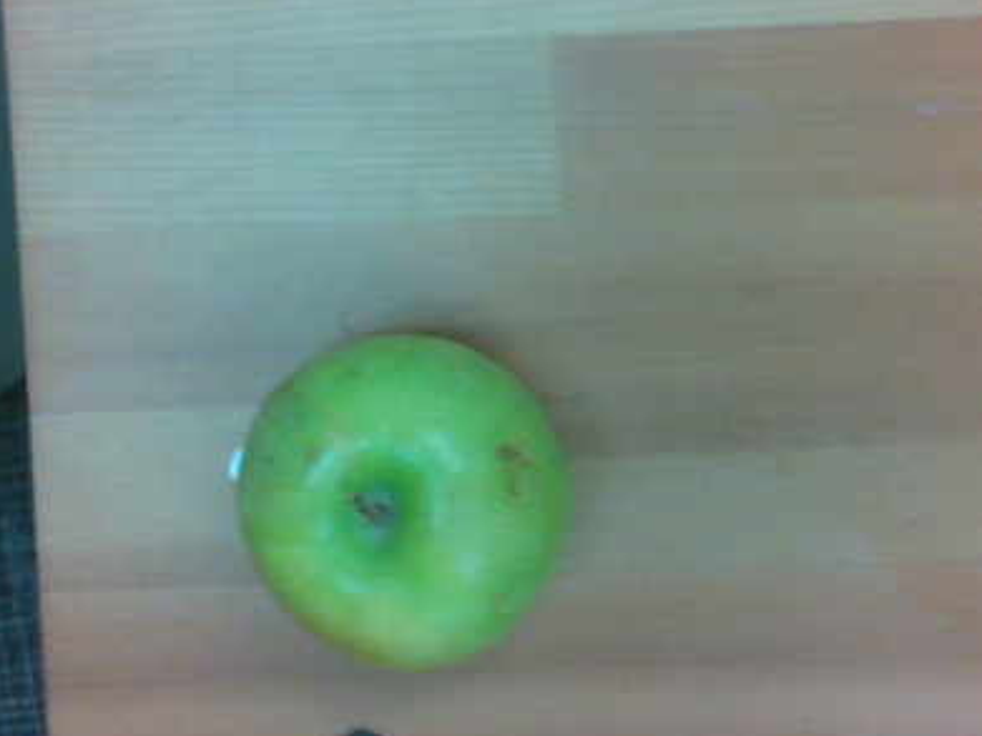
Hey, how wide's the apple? ~6.7cm
